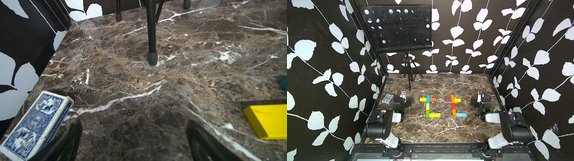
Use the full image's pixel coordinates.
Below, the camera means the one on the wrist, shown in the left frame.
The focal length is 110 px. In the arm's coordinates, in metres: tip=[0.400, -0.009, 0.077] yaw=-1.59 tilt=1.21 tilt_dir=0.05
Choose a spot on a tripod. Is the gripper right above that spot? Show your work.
Tripod: at (152, 38)
Going straight down, the gripper lands at: (141, 138)
Gap right in the image ≈ 0.034 m
Gap up in the image ≈ 0.125 m
Image right, in the arm's axes = (cos(yaw), sin(yaw)) = (cos(-1.59), sin(-1.59)) = (-0.019, -1.000)
Image up, in the arm's axes = (-sin(yaw), cos(yaw)) = (1.000, -0.019)
Move = gap right × image right + gap up × image up = 0.034 × (-0.019, -1.000) + 0.125 × (1.000, -0.019) = (0.124, -0.036) m
New position = tip + move = (0.400, -0.009) + (0.124, -0.036) = (0.524, -0.045) m
Length of the move = √(0.124² + (-0.036)²) = 0.129 m
Lined up (within 0.02 m)? 0.129 ≥ 0.02, so no
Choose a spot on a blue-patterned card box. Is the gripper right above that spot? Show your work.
Blue-patterned card box: at (36, 127)
Going straight down, the gripper lands at: (141, 138)
Gap right in the image ≈ -0.153 m
Gap up in the image ≈ 0.016 m
Image right, in the arm's axes = (cos(yaw), sin(yaw)) = (cos(-1.59), sin(-1.59)) = (-0.019, -1.000)
Image up, in the arm's axes = (-sin(yaw), cos(yaw)) = (1.000, -0.019)
Move = gap right × image right + gap up × image up = -0.153 × (-0.019, -1.000) + 0.016 × (1.000, -0.019) = (0.019, 0.153) m
New position = tip + move = (0.400, -0.009) + (0.019, 0.153) = (0.419, 0.144) m
Length of the move = √(0.019² + 0.153²) = 0.154 m
Lined up (within 0.02 m)? 0.154 ≥ 0.02, so no
